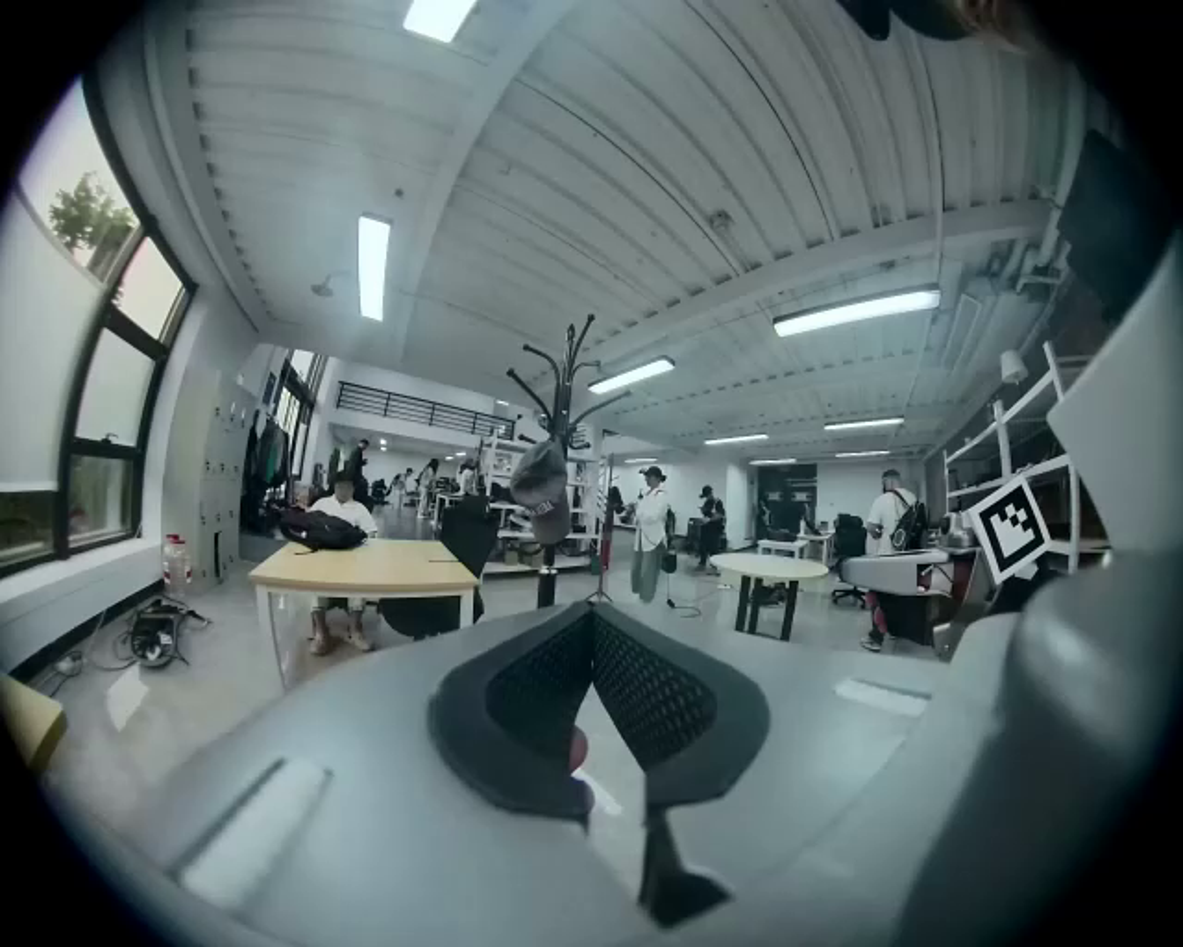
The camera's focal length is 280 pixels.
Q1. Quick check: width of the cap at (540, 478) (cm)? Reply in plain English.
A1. Roughly 13.5 cm.

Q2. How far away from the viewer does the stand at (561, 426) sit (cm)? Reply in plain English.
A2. Roughly 80.1 cm from the viewpoint.

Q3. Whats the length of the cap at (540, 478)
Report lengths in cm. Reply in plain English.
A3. Around 27.4 cm long.

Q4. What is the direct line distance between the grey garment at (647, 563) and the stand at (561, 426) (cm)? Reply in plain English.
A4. Approximately 243.6 cm.

